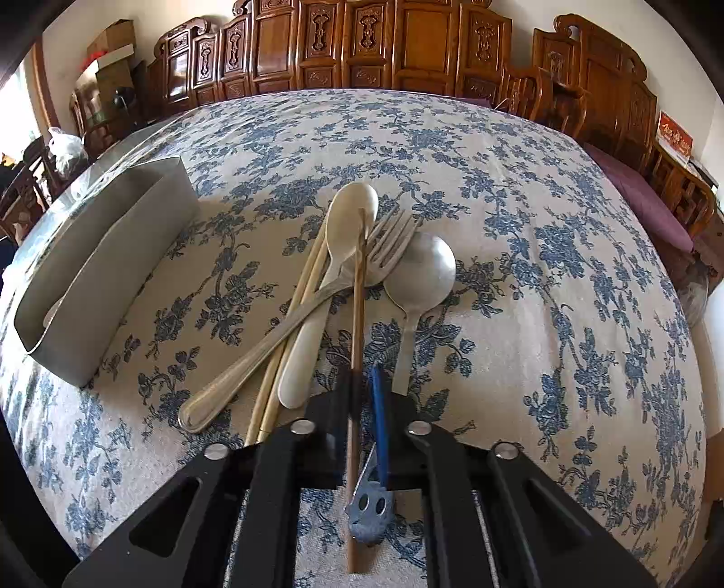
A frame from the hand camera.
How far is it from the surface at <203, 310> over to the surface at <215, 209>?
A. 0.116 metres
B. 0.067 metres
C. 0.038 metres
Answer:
A
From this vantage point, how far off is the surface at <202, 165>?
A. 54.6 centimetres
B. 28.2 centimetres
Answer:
B
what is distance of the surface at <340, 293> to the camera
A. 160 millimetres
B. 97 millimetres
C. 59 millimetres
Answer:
A
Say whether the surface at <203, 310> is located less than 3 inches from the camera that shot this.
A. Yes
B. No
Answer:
B
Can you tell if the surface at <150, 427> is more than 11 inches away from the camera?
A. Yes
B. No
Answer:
B
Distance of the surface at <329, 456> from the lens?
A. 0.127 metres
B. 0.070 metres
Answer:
B
